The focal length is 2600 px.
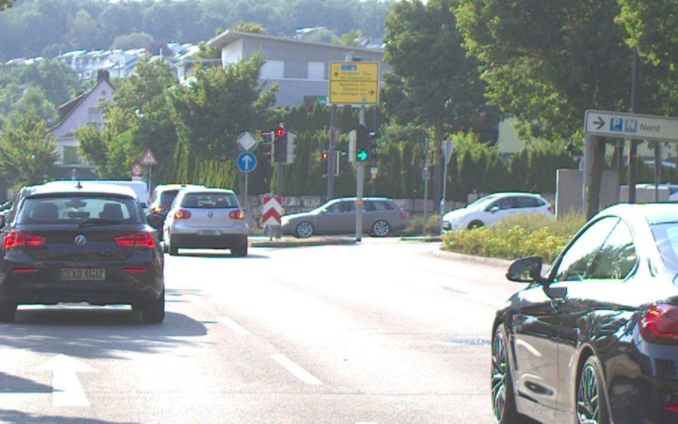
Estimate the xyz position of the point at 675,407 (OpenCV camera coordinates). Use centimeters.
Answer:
(147, 85, 1152)

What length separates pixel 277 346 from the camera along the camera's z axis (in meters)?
23.5

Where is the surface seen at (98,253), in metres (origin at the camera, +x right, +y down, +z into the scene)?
(-2.41, 0.41, 26.01)

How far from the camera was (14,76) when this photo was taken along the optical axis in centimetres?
6513

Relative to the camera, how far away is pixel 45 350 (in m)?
22.4

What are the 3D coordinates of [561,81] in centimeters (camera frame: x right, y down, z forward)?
(444, -259, 5238)

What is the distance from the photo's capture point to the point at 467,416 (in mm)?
16814

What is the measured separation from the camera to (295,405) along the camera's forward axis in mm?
17508

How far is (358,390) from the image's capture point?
1865cm

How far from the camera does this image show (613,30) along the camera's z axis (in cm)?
5030

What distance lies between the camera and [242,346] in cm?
2345

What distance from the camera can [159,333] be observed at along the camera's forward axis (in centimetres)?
2519
